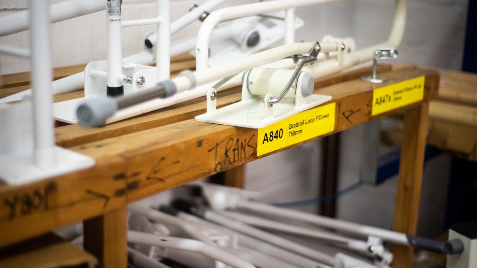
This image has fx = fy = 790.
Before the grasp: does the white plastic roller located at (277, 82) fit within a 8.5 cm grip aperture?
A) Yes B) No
A

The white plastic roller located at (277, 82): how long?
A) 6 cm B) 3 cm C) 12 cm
C

